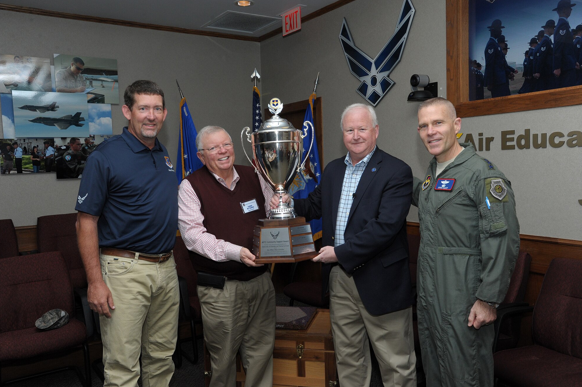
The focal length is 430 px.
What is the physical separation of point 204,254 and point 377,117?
2.52m

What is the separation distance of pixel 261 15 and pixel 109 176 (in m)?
3.40

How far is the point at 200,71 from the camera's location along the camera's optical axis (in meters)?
5.42

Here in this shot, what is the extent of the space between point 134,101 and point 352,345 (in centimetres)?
161

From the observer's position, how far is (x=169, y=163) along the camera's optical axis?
2.22 m

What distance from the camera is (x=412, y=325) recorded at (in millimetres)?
2408

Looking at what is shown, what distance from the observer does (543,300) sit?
2.41 meters

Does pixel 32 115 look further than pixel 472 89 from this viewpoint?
Yes

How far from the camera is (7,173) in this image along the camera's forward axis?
436cm

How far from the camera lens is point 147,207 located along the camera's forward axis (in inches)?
78.7

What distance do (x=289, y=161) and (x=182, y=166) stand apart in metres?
2.82

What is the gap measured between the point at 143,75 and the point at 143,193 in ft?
11.4

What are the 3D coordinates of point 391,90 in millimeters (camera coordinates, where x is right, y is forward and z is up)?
(902, 3867, 925)

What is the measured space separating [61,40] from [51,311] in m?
3.06

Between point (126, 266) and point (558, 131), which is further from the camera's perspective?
point (558, 131)

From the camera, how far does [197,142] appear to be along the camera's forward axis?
225 cm

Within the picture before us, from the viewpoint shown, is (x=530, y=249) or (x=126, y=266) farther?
(x=530, y=249)

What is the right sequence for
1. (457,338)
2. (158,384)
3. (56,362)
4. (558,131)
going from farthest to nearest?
1. (56,362)
2. (558,131)
3. (158,384)
4. (457,338)

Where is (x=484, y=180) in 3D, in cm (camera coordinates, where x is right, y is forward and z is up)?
(79, 176, 5)

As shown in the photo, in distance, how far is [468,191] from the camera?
1.80m

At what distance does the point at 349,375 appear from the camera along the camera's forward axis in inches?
87.6

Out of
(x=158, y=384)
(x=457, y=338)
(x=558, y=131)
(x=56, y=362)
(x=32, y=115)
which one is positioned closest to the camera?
(x=457, y=338)

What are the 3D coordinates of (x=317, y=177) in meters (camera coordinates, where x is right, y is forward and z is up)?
(0.27, 4.38, 0.16)
